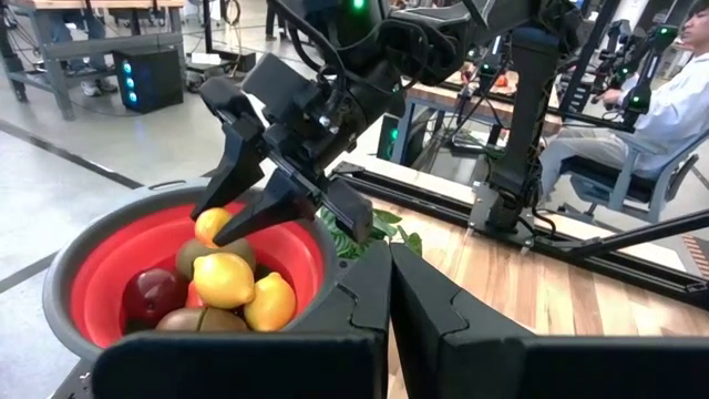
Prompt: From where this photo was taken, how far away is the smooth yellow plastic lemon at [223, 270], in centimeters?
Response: It's 27.6 centimeters away.

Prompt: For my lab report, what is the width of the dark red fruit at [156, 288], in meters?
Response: Approximately 0.046 meters.

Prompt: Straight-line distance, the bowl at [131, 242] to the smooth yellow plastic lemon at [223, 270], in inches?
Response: 3.8 inches

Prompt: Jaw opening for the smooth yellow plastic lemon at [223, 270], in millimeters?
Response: I'd put it at 44 millimeters.

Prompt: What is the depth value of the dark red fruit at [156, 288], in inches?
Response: It's 11.1 inches away.

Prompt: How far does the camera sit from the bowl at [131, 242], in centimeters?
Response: Roughly 30.4 centimeters from the viewpoint.

